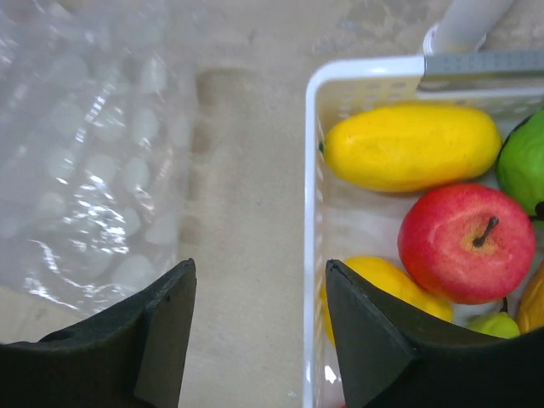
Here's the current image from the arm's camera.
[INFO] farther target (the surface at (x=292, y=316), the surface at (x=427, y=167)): The surface at (x=292, y=316)
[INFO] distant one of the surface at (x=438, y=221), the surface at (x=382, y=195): The surface at (x=382, y=195)
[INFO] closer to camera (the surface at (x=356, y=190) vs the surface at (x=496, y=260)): The surface at (x=496, y=260)
